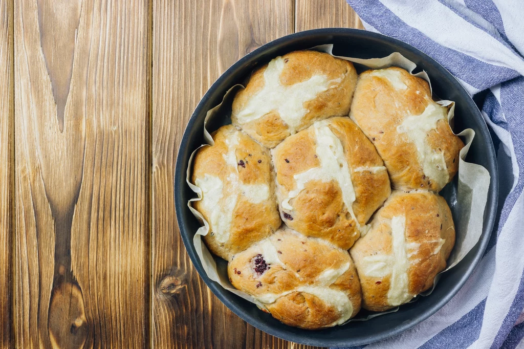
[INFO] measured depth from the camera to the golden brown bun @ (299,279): 41 cm.
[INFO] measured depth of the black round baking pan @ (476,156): 45 cm.
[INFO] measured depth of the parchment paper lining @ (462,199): 46 cm.
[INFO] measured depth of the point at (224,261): 46 cm.
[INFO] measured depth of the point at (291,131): 43 cm.
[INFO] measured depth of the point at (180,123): 49 cm.
